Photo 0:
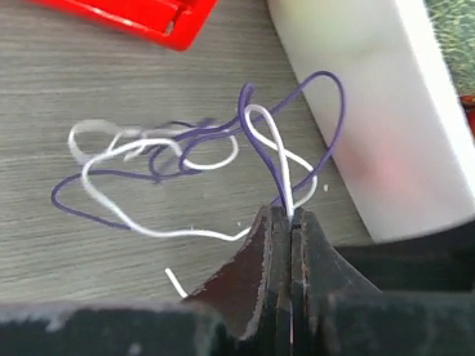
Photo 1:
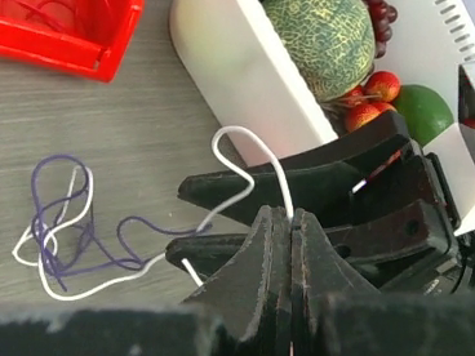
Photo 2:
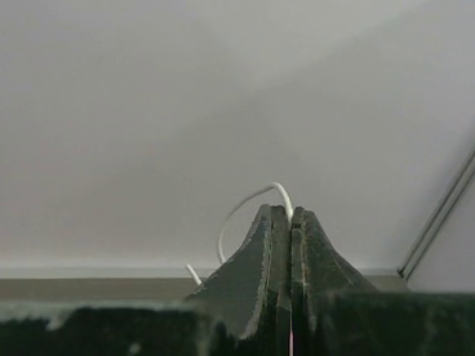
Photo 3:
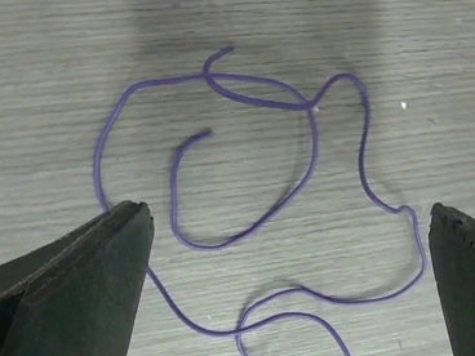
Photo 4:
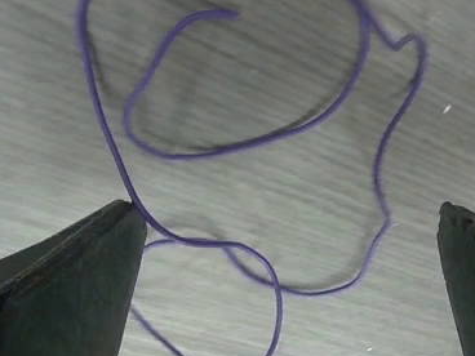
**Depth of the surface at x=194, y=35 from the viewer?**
0.140 metres

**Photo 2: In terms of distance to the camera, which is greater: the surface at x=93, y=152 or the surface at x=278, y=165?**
the surface at x=278, y=165

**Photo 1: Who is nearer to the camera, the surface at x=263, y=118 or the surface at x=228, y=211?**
the surface at x=228, y=211

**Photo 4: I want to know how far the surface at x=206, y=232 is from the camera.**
0.181 metres

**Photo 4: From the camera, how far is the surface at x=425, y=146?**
0.163 metres

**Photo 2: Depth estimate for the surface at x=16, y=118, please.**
0.745 metres

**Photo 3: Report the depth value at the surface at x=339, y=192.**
0.201 metres

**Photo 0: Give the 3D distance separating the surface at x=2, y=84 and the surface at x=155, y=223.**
0.113 metres

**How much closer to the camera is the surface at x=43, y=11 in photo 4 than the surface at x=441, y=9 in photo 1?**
0.380 metres

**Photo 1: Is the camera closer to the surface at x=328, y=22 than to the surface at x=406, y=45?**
yep

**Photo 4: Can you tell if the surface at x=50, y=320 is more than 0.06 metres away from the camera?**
yep

